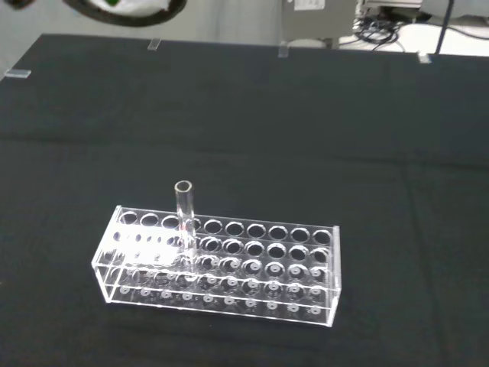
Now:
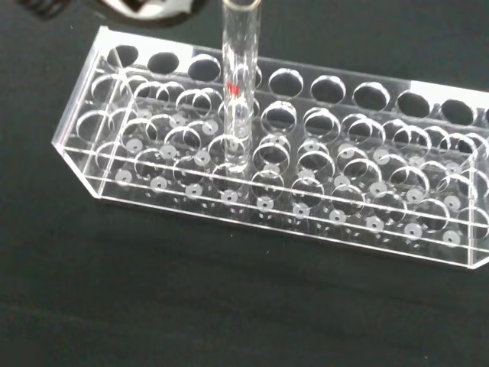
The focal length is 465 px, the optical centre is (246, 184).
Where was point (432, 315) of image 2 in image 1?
[307, 354]
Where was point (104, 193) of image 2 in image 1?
[113, 298]
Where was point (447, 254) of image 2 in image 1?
[314, 318]
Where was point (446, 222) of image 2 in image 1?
[312, 300]
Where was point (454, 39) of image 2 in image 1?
[318, 202]
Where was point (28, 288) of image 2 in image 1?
[66, 356]
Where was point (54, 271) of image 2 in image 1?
[82, 345]
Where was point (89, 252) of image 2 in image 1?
[103, 333]
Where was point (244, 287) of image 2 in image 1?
[196, 346]
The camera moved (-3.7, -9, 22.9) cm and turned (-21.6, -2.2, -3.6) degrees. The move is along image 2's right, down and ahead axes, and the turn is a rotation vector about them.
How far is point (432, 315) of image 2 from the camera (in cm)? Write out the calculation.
In image 1: (307, 354)
Lens distortion: small
Corrected for the turn = (307, 354) rotated by (21.6, 2.2, 3.6) degrees = (316, 176)
Parallax in y = 176 - 315 = -139 px
Pixels from centre = 176 - 184 = -8 px
Depth = (focal length * move down - pixels from centre * move ahead) / parallax = (465 * (-9) - (-8) * 22.9) / (-139) = (-4185 - (-183.2)) / (-139) = -4001.8 / (-139) = 28.8 cm
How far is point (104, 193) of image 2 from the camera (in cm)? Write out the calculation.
In image 1: (113, 298)
Lens distortion: small
Corrected for the turn = (113, 298) rotated by (21.6, 2.2, 3.6) degrees = (133, 112)
Parallax in y = 112 - 193 = -81 px
Pixels from centre = 112 - 184 = -72 px
Depth = (focal length * move down - pixels from centre * move ahead) / parallax = (465 * (-9) - (-72) * 22.9) / (-81) = (-4185 - (-1648.8)) / (-81) = -2536.2 / (-81) = 31.3 cm
